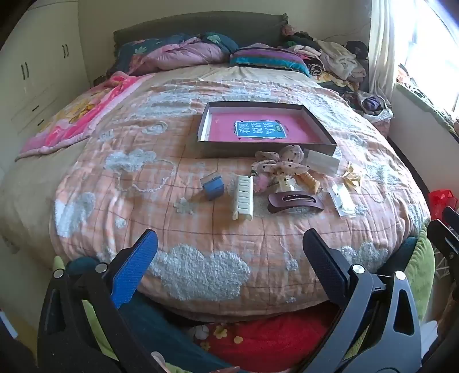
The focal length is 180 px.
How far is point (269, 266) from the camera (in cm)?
22.8
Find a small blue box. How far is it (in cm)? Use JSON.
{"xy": [212, 186], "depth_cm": 26.1}
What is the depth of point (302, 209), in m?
0.277
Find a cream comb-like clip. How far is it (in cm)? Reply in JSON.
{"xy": [243, 197], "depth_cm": 25.6}
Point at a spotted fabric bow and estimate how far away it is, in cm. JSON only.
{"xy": [278, 164], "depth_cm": 29.1}
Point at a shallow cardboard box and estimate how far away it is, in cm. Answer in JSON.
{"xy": [267, 149], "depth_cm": 33.9}
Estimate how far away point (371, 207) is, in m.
0.269
